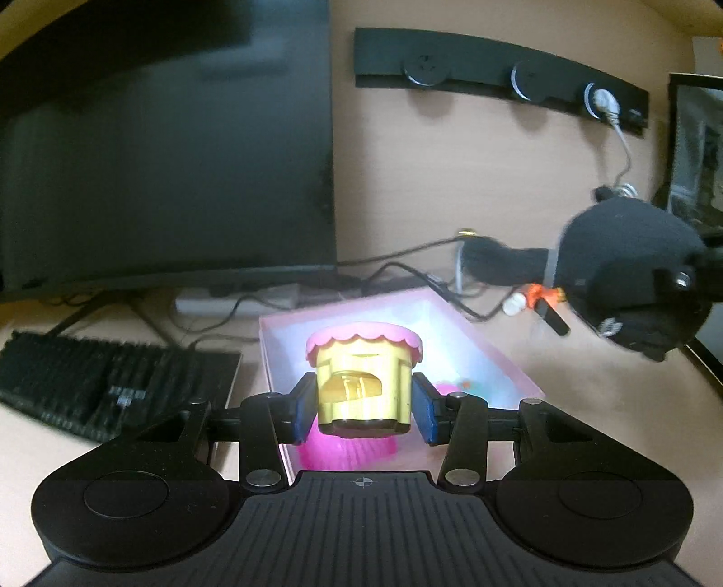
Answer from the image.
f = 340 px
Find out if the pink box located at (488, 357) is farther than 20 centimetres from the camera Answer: Yes
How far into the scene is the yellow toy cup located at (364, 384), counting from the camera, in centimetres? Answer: ~12.4 centimetres
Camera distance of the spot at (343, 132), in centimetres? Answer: ~40.9 centimetres
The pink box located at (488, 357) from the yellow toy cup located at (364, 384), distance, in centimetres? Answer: ~20.5 centimetres
